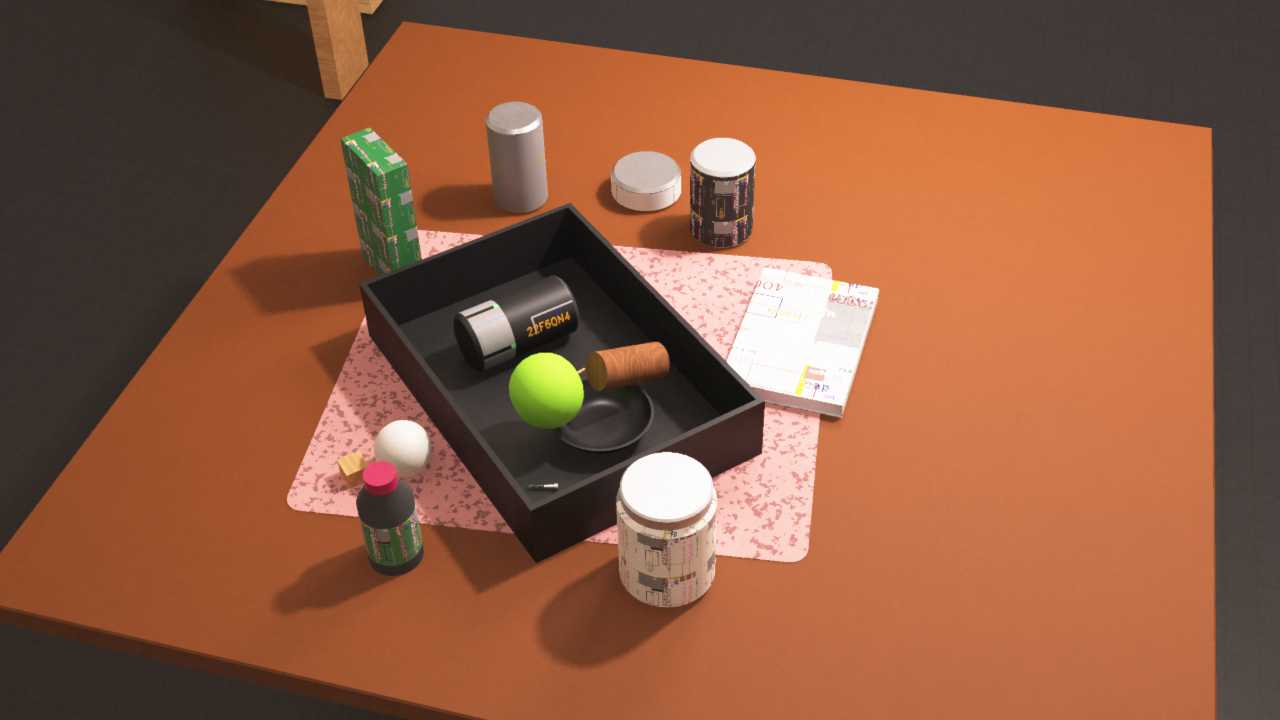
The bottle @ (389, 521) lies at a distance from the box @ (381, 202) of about 1.3 ft.
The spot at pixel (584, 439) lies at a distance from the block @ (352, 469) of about 0.8 ft.
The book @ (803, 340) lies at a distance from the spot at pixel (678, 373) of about 0.5 ft.
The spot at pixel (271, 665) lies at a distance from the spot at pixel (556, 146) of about 2.7 ft.
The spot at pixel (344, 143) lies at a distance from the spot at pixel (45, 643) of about 3.1 ft.
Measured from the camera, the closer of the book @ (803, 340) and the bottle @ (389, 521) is the bottle.
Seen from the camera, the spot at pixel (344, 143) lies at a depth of 5.3 ft.
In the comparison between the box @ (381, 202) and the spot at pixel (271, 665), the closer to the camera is the spot at pixel (271, 665).
